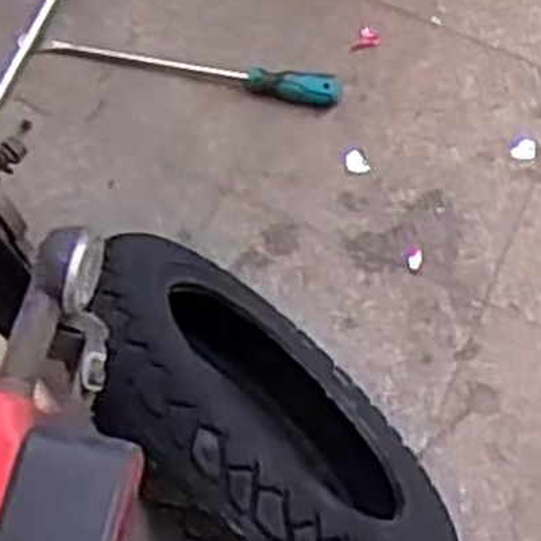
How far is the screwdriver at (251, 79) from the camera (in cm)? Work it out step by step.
Edges: (39, 51), (343, 91)
Real span parallel to the image plane ≈ 34.1 cm
Apparent span = √((343 − 39)² + (91 − 51)²) = 307 px
Focal length ≈ 1040 px
Distance from the camera = focal length × real span / apparent span = 1040 × 34.1 / 307 = 115.5 cm
